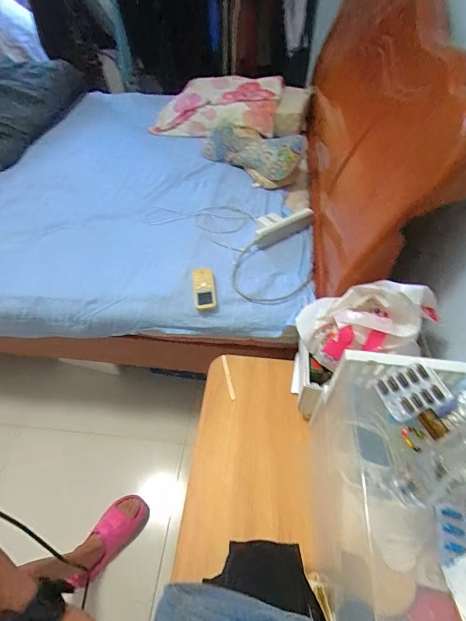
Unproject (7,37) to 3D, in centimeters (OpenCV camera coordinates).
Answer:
(-120.4, -145.5, 183.8)

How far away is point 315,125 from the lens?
4.279 ft

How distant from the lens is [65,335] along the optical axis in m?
0.96

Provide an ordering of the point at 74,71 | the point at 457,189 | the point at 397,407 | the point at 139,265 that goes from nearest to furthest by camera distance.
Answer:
the point at 397,407
the point at 457,189
the point at 139,265
the point at 74,71

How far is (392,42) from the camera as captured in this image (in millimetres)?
788

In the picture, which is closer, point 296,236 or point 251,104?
point 296,236

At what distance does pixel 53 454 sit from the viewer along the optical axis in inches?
51.71

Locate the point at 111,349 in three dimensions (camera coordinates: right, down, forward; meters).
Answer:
(-0.357, 0.113, 1.009)

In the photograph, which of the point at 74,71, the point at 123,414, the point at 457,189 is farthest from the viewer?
the point at 74,71

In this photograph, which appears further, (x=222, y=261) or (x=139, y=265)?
(x=139, y=265)

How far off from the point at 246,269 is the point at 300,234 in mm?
229

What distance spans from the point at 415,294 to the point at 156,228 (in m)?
0.89

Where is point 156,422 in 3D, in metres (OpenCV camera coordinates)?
(-0.277, 0.403, 1.245)

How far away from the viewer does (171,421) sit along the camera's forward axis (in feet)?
4.05

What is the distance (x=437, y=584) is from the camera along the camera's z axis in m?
0.41

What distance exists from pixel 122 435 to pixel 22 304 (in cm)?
59.2

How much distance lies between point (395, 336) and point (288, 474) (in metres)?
0.34

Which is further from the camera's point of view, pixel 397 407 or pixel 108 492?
pixel 108 492

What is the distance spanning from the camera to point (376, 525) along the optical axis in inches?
16.92

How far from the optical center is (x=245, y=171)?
126.4 cm

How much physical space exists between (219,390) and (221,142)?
98.7 cm

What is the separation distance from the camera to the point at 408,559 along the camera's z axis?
41.5 centimetres

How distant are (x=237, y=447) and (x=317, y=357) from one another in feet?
0.82
